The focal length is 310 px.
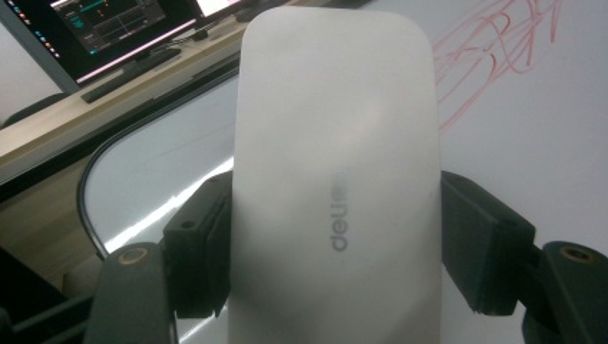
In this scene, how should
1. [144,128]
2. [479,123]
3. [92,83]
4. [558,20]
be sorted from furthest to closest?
[92,83]
[558,20]
[479,123]
[144,128]

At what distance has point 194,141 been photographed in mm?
155

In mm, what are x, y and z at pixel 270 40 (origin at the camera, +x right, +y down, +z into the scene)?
(-11, -41, 96)

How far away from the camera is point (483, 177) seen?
176 mm

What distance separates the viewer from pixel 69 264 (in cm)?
128.5

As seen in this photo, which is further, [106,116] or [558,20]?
[106,116]

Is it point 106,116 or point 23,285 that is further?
point 106,116

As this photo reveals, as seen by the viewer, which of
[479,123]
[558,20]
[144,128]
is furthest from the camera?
[558,20]

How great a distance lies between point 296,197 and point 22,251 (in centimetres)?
156.3

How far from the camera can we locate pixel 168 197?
14.7 cm

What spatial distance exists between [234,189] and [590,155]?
222 millimetres

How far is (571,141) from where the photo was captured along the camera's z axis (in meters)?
0.191

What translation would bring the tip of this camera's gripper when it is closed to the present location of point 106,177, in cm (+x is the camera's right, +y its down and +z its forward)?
(-10.0, -0.5, 2.8)

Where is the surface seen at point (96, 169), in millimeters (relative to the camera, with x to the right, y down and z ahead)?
(-95, -1, 141)

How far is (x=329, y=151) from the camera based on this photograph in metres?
0.091

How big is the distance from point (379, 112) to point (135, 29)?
5.404 ft

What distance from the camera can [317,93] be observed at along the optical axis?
3.69 inches

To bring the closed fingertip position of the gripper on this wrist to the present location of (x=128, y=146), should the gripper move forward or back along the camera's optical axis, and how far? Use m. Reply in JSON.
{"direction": "forward", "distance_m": 0.033}

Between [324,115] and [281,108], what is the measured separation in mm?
13

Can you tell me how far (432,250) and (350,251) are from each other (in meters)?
0.024

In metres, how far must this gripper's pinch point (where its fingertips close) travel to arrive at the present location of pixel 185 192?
0.076

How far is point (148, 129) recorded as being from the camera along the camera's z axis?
15.0 centimetres

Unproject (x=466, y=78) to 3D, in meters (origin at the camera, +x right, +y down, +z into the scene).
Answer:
(0.099, -0.057, 0.188)

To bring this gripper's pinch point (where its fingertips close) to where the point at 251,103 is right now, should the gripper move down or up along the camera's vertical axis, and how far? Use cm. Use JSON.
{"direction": "up", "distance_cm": 2.8}

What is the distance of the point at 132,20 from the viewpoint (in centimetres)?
137.8

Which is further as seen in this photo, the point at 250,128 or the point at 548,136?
the point at 548,136
